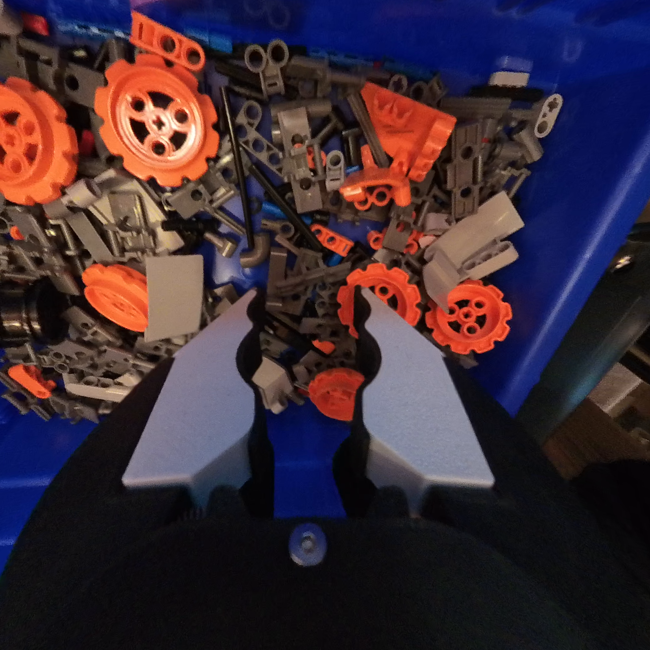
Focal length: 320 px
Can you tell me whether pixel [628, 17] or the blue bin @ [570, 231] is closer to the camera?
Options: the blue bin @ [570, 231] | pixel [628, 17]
pixel [628, 17]

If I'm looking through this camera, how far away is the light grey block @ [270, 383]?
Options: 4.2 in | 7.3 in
7.3 in

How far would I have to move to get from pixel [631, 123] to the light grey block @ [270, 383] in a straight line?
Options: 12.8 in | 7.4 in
7.4 in

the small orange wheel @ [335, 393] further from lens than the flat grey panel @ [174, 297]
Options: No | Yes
Yes

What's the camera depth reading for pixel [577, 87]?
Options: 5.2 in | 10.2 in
5.2 in

